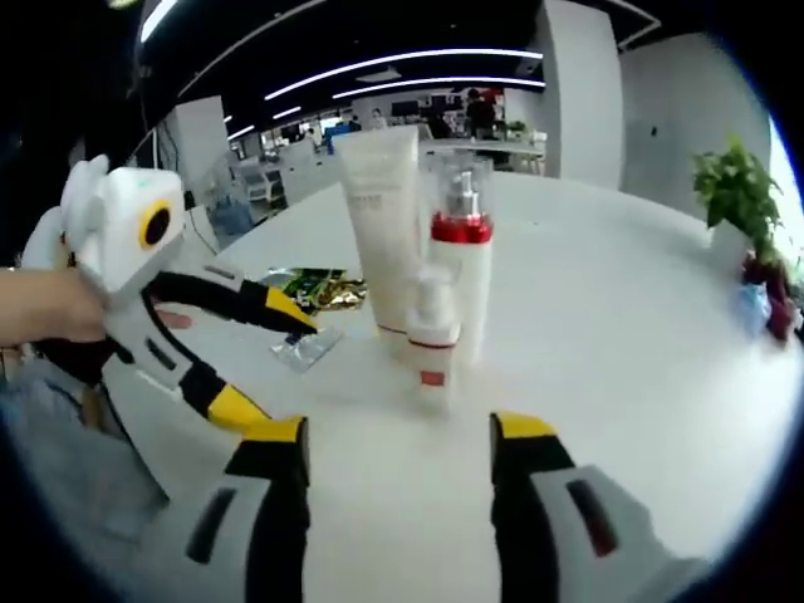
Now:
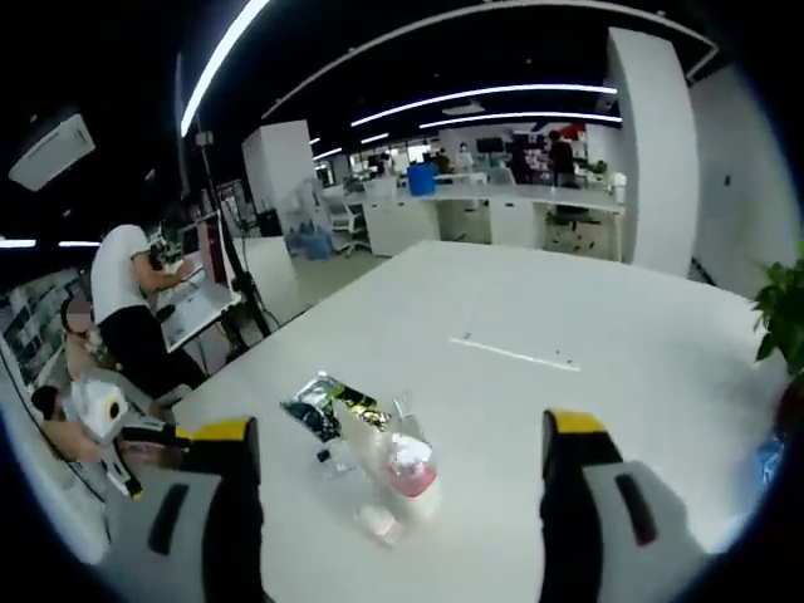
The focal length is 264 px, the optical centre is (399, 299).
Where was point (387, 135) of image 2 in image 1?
[299, 108]
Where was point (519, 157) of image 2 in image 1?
[436, 116]
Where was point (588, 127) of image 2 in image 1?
[506, 91]
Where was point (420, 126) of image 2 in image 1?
[333, 96]
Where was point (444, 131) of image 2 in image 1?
[357, 100]
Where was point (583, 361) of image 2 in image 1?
[549, 224]
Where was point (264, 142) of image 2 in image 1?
[180, 122]
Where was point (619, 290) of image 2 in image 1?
[559, 190]
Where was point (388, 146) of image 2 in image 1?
[300, 120]
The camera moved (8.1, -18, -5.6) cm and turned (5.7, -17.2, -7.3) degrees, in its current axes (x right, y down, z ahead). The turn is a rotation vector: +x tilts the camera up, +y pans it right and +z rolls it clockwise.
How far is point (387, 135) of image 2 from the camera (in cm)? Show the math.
In image 1: (299, 108)
Lens distortion: too large to triangulate
Depth by eye: about 490.5 cm
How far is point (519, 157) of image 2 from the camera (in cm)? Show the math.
In image 1: (436, 116)
Lens distortion: too large to triangulate
Depth by eye: about 362.9 cm
